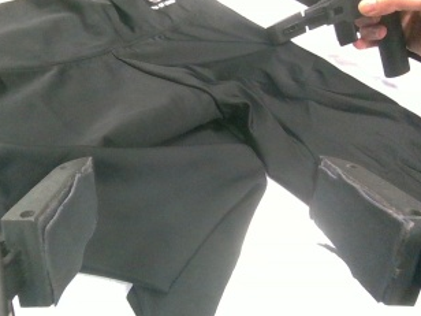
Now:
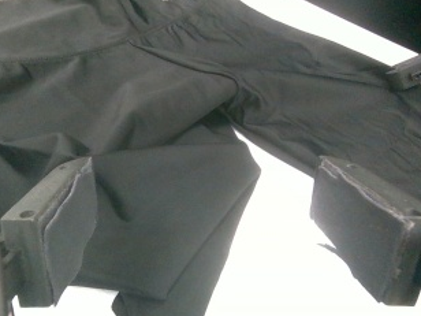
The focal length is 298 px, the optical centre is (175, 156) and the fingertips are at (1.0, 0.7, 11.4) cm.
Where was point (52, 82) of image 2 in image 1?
[26, 93]
